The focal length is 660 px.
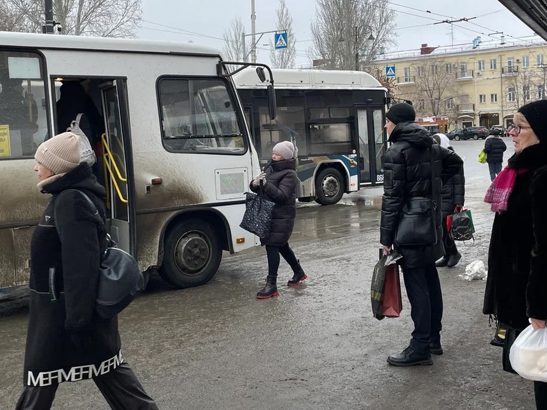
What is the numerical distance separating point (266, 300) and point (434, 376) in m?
2.65

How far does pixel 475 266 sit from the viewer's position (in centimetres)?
778

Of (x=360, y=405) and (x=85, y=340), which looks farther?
(x=360, y=405)

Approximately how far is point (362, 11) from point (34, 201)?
130 feet

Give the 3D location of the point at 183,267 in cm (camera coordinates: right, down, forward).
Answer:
(-107, 74, 779)

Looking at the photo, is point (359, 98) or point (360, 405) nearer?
point (360, 405)

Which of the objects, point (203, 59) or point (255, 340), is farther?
point (203, 59)

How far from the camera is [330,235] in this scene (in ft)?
38.5

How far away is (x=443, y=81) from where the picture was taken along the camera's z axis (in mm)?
78421

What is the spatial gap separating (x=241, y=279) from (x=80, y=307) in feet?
17.4

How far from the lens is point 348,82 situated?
17.2 metres

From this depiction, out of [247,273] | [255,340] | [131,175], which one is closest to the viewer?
[255,340]

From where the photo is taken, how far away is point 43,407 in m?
3.22

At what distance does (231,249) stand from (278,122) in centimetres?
817

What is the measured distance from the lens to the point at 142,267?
7374 mm

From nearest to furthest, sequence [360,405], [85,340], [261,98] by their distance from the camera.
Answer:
[85,340] < [360,405] < [261,98]

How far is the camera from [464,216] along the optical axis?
26.0 ft

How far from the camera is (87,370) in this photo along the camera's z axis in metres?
3.25

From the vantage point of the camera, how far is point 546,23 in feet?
15.2

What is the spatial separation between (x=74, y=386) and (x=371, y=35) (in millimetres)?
40679

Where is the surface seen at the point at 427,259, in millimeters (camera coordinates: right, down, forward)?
(1120, 400, 4880)

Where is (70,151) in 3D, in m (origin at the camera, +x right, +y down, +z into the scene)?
(-1.00, -0.27, 3.23)

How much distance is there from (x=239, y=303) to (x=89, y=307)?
402 cm
